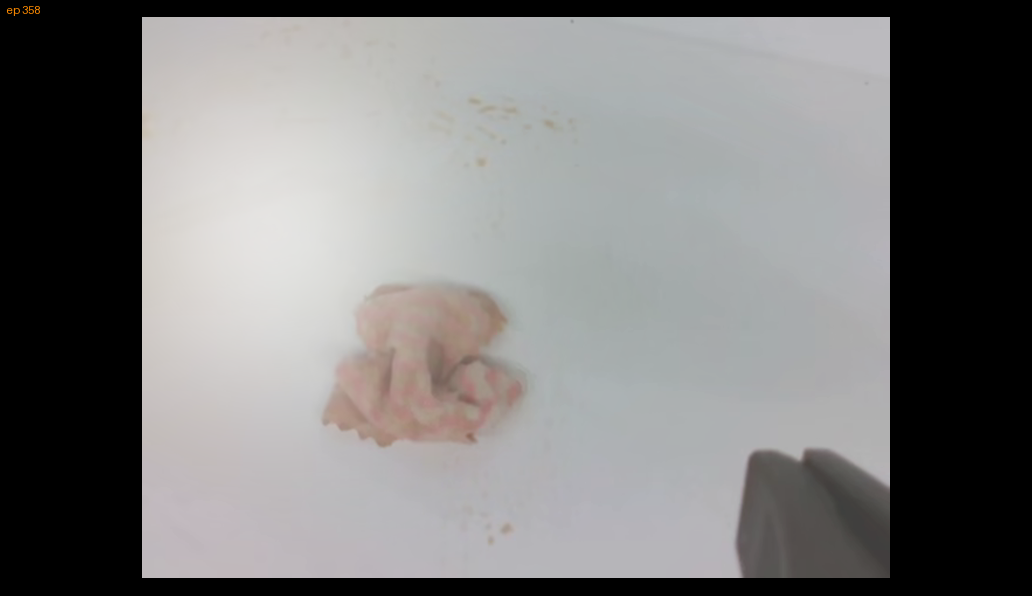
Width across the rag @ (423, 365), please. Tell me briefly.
Best guess: 0.085 meters.

